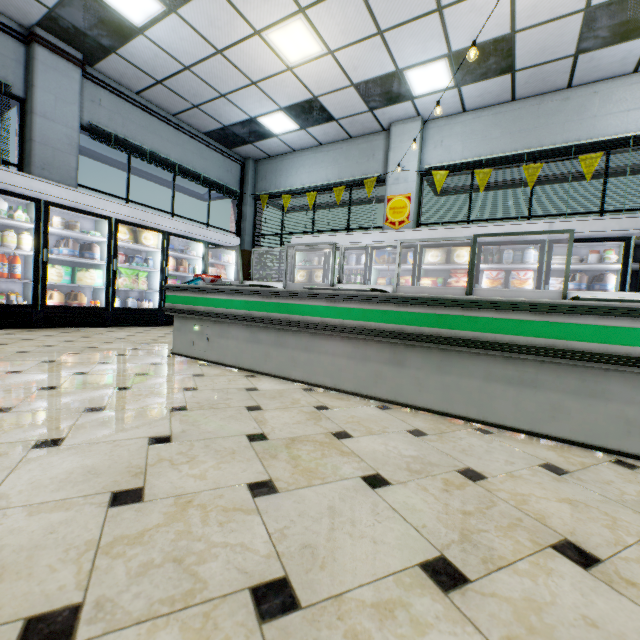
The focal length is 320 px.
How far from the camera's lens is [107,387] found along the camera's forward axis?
2236 mm

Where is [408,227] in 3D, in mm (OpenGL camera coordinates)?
(1994, 2084, -7211)

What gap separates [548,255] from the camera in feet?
16.9

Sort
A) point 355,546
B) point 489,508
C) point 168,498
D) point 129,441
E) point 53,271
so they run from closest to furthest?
point 355,546 → point 168,498 → point 489,508 → point 129,441 → point 53,271

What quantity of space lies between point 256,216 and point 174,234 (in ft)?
12.2

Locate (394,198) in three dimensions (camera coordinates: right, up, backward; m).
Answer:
(1.72, 2.80, -7.38)

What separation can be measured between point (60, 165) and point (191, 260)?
9.46ft

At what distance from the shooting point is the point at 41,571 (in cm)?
76

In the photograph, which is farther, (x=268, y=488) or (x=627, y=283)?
(x=627, y=283)

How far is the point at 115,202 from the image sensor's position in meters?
5.78

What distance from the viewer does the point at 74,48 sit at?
5.80 m

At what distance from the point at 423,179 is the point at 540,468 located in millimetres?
7496

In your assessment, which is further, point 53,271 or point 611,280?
point 53,271

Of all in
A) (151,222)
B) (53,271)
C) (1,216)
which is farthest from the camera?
(151,222)

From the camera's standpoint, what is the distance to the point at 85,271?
5633mm

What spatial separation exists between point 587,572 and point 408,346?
1.48 metres

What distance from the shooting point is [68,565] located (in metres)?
0.78

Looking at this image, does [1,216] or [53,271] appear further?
[53,271]

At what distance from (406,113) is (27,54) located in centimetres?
707

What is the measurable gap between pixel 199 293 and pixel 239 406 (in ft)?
5.53

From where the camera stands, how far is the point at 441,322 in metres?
2.08

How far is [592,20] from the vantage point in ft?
15.0

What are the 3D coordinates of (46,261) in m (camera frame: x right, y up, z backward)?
(-4.29, 0.92, -5.02)
